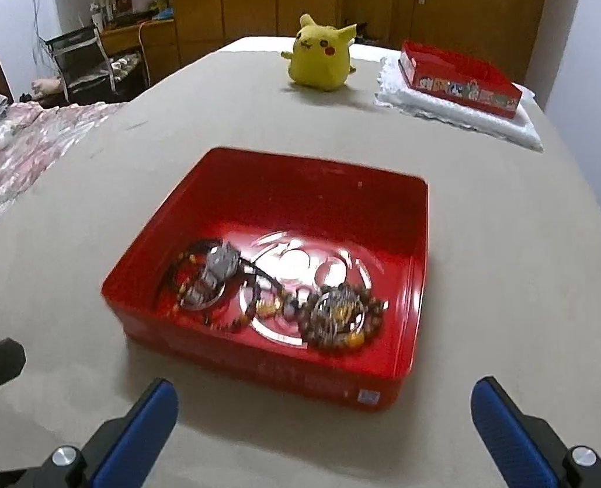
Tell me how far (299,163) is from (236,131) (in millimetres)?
232

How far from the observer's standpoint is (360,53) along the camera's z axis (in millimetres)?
943

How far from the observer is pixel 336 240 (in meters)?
0.39

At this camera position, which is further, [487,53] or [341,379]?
[487,53]

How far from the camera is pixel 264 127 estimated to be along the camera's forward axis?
0.57 metres

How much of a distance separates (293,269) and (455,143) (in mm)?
395

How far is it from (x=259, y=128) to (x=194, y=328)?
0.42 m

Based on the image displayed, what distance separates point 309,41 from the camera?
2.034 ft

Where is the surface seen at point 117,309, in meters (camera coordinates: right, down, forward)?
(-0.149, 0.049, 0.259)

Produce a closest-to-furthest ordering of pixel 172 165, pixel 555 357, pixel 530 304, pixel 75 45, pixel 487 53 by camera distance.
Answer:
pixel 555 357 < pixel 530 304 < pixel 172 165 < pixel 75 45 < pixel 487 53

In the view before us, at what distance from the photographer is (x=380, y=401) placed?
23.7cm

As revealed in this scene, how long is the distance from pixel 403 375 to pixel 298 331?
11.9 centimetres

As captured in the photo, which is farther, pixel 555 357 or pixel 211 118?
pixel 211 118

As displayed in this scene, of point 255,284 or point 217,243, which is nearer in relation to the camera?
point 255,284

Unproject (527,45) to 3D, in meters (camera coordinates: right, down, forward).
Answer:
(1.589, -1.508, 1.925)

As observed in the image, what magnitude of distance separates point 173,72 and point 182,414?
2.60m

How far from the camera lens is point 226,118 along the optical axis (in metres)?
0.60

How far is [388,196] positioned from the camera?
37.7 centimetres

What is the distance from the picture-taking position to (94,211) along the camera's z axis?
43.5 cm

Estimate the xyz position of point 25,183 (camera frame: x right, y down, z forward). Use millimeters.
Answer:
(-1114, -282, 1126)

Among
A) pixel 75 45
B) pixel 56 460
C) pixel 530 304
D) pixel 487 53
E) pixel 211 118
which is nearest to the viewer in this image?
pixel 56 460

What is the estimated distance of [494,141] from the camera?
589mm

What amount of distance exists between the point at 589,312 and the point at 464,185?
0.25m
